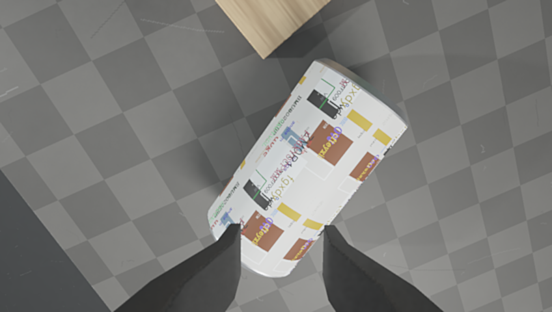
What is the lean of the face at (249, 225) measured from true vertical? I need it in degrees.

60°

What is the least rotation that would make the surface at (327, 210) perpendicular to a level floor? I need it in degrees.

62°

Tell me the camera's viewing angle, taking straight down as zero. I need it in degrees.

20°

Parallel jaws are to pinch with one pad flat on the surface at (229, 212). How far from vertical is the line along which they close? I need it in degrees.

56°

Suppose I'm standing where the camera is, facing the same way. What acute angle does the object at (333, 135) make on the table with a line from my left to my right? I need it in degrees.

55°

